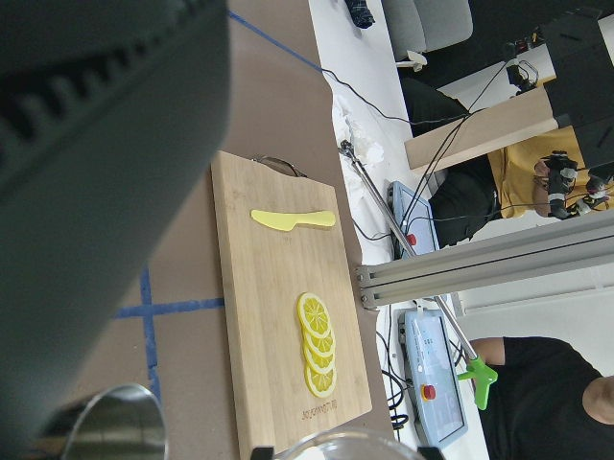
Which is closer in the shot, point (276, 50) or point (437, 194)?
point (276, 50)

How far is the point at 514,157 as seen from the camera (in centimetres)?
157.2

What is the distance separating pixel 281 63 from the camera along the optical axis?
0.69 meters

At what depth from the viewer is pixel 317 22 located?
42.84 inches

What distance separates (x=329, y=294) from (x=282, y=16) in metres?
0.47

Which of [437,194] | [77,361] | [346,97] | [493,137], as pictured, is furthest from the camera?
[437,194]

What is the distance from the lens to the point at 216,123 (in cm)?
11.6

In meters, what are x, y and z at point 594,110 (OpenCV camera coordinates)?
(0.687, -0.283, 1.061)

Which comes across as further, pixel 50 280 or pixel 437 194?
pixel 437 194

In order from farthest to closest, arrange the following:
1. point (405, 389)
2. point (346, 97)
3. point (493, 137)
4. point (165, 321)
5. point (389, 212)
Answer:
point (493, 137), point (346, 97), point (389, 212), point (405, 389), point (165, 321)

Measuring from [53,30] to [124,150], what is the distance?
0.87 inches

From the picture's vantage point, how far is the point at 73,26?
0.245ft

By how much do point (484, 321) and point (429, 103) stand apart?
56.00 inches

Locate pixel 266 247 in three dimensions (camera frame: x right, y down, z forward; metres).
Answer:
(-0.049, 0.023, 0.521)

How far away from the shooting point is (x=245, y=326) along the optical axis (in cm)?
46.3

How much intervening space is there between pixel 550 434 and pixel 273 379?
4.427ft

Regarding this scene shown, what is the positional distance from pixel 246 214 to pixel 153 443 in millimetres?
339

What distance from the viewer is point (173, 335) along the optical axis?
411 mm

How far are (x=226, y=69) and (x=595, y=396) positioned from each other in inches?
66.78

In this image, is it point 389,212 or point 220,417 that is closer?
point 220,417

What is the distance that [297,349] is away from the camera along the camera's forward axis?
51.9 cm

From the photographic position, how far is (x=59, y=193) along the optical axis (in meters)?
0.07

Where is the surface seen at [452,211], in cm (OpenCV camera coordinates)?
(47.2, -5.6, 145.4)
